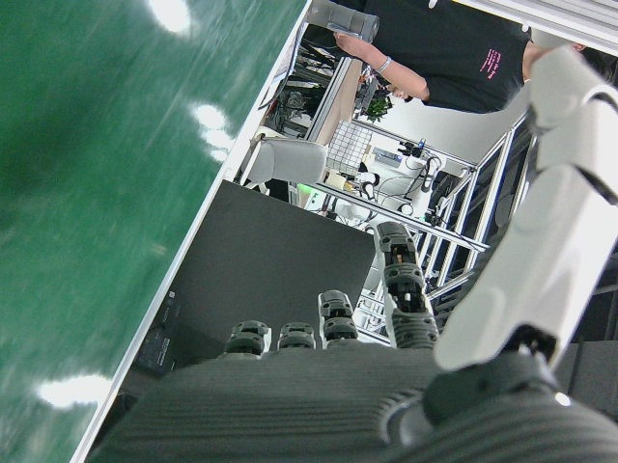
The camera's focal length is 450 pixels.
Query: What distance is there between the spot at pixel <201, 141> and the spot at pixel <528, 419>?
[A] 0.029 m
[B] 0.107 m
[C] 0.055 m
[D] 0.207 m
Result: [D] 0.207 m
Query: What's the depth to the spot at pixel <317, 411>?
[A] 0.037 m
[B] 0.081 m
Result: [B] 0.081 m
Query: How far apart, point to point, are the spot at pixel <601, 95> and the spot at pixel <264, 377>?
[A] 0.141 m
[B] 0.085 m
Result: [B] 0.085 m
Query: What depth would a depth sensor at the camera report for the spot at pixel <430, 382>?
[A] 0.176 m
[B] 0.122 m
[C] 0.059 m
[D] 0.085 m
Result: [D] 0.085 m
